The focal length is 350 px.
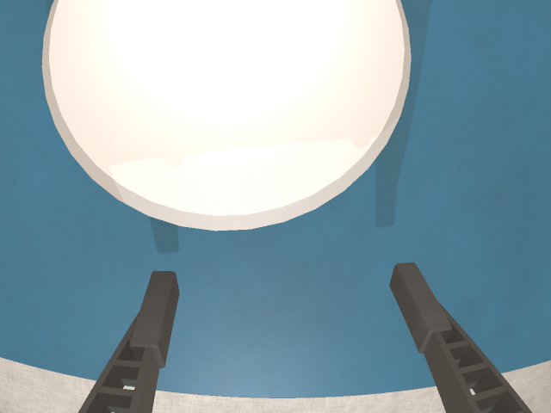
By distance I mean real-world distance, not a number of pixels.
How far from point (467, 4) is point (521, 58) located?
0.033 metres

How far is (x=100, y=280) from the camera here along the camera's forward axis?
0.101 m

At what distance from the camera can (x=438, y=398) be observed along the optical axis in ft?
3.170

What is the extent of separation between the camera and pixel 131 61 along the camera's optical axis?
61mm

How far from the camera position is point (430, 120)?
0.108 m

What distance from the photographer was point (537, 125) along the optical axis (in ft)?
0.381

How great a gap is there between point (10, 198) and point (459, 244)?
15.9cm

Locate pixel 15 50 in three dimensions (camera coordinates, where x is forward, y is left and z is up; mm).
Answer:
(85, 85, 52)

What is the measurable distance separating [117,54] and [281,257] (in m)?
0.075

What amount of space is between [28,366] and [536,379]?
6.108 feet

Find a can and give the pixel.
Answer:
(225, 101)

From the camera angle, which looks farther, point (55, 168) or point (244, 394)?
point (244, 394)

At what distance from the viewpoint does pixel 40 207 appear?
0.095 meters

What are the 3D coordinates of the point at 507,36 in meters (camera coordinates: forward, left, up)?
(0.108, -0.095, 0.068)

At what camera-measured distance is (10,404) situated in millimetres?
763

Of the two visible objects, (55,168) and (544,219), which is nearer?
(55,168)

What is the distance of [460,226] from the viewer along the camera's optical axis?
0.117m
